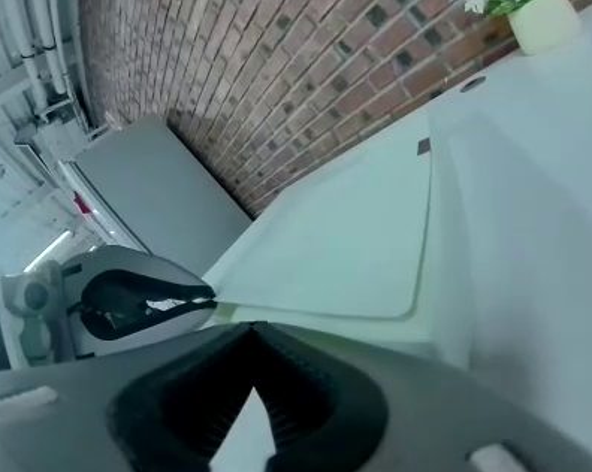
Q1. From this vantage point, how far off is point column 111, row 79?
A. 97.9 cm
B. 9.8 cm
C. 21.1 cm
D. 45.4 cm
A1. A

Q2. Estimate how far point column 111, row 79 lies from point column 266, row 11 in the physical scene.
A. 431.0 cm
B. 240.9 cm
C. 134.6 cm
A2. C

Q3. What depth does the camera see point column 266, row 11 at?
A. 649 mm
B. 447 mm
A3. B

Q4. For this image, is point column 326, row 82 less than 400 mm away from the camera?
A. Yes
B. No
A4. B

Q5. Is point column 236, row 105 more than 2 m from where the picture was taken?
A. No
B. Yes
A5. A

